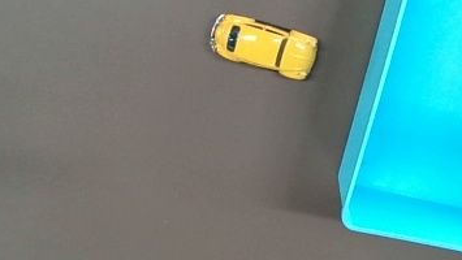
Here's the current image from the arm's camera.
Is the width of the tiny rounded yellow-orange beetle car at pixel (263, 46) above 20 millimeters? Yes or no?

yes

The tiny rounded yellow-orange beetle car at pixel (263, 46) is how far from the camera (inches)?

about 19.7 inches

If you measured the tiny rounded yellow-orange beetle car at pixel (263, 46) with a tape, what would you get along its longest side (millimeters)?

about 111 millimeters

